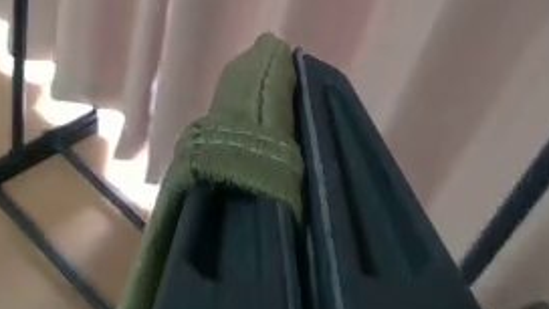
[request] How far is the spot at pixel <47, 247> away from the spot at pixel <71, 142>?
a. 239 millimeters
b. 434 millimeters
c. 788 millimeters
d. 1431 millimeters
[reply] a.
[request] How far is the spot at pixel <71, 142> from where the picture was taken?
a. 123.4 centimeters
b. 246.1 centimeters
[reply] a.
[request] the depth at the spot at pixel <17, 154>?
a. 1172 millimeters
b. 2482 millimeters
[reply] a.
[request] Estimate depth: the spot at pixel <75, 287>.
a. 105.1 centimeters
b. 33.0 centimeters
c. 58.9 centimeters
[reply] a.
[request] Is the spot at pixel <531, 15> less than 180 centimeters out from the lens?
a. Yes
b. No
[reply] a.
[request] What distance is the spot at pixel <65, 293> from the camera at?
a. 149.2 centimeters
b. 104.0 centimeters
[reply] b.
